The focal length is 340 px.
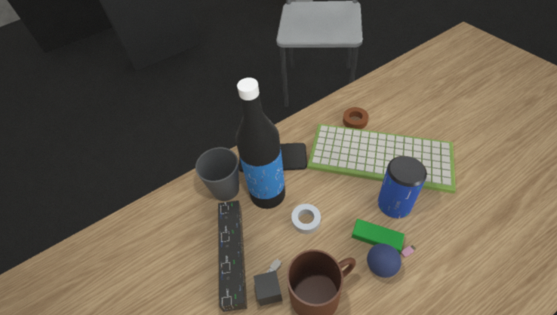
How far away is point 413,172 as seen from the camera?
1.954 ft

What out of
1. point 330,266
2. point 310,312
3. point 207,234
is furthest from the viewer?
point 207,234

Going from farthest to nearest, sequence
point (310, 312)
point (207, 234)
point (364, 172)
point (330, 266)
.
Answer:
point (364, 172) → point (207, 234) → point (330, 266) → point (310, 312)

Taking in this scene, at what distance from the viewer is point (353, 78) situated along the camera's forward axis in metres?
1.891

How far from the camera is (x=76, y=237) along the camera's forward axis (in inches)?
27.70

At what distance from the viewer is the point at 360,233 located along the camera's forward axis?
2.116 feet

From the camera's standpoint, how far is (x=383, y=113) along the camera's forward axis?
2.791 ft

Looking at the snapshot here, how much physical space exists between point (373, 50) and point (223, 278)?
2.184 meters

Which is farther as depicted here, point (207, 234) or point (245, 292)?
point (207, 234)

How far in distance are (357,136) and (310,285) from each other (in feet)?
1.148

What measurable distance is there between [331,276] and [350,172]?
9.04 inches

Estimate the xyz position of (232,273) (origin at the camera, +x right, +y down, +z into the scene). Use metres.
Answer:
(-0.079, 0.202, 0.599)

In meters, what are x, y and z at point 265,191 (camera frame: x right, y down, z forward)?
(-0.025, 0.066, 0.658)

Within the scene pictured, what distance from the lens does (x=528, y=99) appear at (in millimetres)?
842

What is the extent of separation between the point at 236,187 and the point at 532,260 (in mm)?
553

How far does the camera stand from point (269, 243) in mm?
665

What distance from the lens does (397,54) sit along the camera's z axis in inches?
92.50

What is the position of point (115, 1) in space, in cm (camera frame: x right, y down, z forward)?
(-100.8, -96.7, 207.5)

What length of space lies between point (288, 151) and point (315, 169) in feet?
0.259

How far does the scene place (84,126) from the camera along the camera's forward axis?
7.058 ft

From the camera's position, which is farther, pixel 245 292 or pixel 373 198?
pixel 373 198

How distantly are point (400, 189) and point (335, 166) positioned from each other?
0.577 ft
